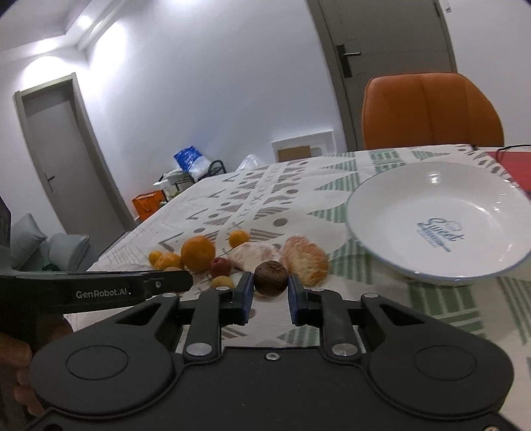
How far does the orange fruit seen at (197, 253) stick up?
3.3 centimetres
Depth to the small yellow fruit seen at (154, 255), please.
31.5 centimetres
